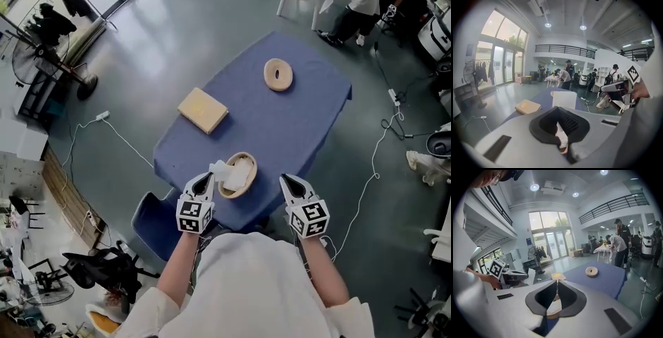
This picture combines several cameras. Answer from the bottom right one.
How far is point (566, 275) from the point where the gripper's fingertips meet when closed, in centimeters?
65.3

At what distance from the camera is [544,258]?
375.1cm

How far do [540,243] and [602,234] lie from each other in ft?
23.359

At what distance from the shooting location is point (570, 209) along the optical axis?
4.165 metres

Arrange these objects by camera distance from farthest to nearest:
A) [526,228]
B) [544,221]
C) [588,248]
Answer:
[588,248] > [544,221] > [526,228]

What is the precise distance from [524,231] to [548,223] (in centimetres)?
200.1

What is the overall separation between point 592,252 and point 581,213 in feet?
13.741

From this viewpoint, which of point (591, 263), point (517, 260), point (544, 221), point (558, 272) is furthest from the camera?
point (544, 221)

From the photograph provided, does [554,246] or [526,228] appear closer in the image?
[526,228]

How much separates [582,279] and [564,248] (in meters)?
4.018

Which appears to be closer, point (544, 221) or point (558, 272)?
point (558, 272)

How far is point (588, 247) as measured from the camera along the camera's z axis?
428.4cm

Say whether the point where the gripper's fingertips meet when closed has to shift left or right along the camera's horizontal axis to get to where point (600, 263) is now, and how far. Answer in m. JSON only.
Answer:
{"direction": "right", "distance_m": 0.767}

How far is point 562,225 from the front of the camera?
4.188 metres

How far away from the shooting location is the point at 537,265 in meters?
3.232

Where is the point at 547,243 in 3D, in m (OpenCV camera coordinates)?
(-0.855, -0.814, 3.725)

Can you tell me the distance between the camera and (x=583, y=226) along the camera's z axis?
14.460 ft

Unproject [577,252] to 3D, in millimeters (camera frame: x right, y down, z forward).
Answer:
(1525, -162, 3819)

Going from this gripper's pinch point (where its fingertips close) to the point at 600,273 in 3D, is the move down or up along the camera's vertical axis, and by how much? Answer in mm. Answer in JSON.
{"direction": "down", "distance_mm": 202}

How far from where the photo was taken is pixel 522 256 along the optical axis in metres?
2.879

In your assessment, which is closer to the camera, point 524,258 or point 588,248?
point 524,258

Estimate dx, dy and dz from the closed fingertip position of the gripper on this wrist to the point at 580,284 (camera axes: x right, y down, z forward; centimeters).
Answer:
(25.3, 28.2, 36.2)

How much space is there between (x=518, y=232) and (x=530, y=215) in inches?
65.04

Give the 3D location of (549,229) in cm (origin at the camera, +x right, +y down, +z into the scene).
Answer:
(-71.0, -196.5, 373.5)

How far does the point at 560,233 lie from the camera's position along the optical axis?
13.691ft

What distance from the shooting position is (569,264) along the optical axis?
2.873 metres

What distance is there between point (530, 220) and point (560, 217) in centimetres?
270.1
